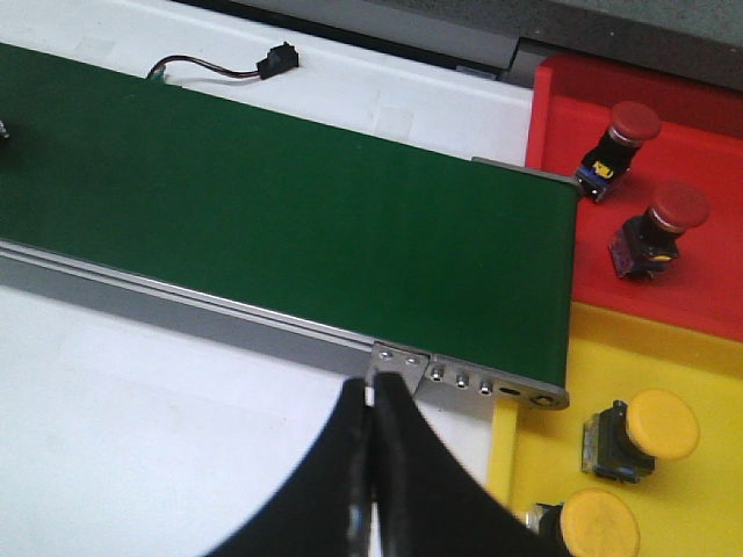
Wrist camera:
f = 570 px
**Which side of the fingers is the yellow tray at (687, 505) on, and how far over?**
right 19.4 cm

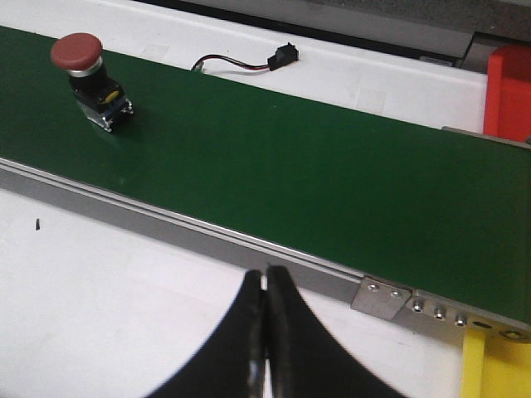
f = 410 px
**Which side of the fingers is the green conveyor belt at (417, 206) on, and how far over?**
right 11.4 cm

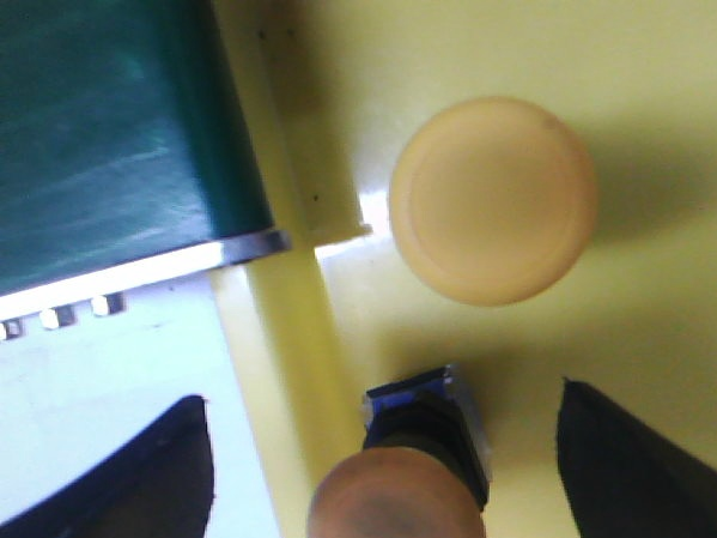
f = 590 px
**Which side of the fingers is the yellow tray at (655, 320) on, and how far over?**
right 8.2 cm

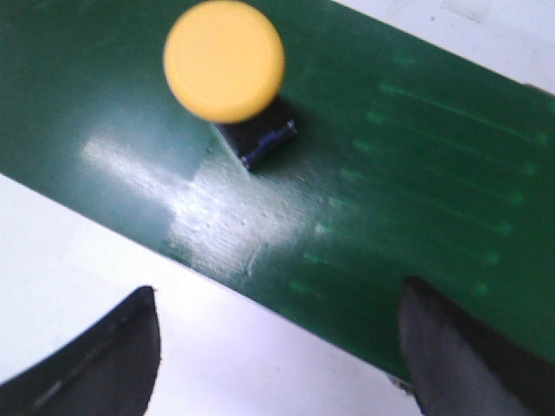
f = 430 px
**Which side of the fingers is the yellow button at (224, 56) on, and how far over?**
left 1.7 cm

